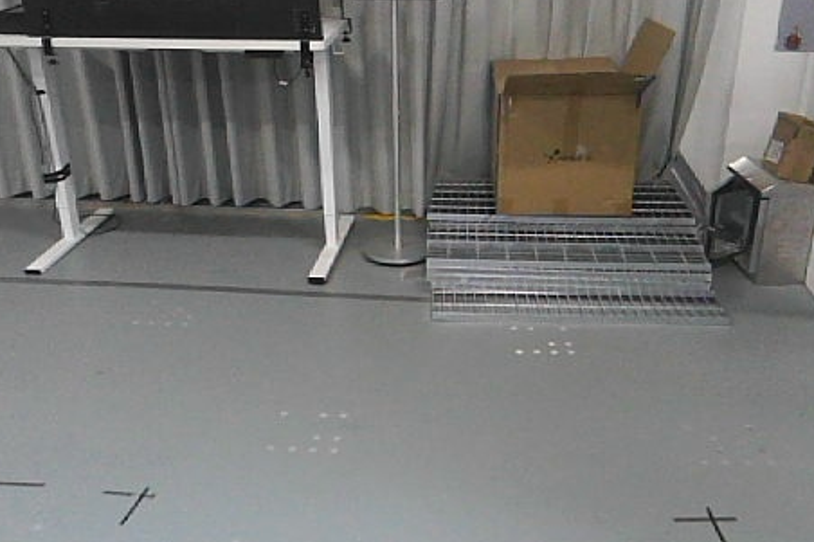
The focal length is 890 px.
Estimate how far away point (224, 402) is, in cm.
244.3
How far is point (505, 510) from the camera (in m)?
2.08
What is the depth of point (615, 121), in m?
3.03
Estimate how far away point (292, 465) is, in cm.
219.4
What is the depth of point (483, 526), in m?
2.02
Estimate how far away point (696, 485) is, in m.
2.18
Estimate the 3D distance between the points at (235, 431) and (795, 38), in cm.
179.6
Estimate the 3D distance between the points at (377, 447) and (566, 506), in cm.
50.6
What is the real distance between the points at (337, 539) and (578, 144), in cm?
168.9
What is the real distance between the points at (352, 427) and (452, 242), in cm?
104.9
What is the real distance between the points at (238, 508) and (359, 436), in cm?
37.8
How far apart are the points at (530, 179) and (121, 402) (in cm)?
154.0
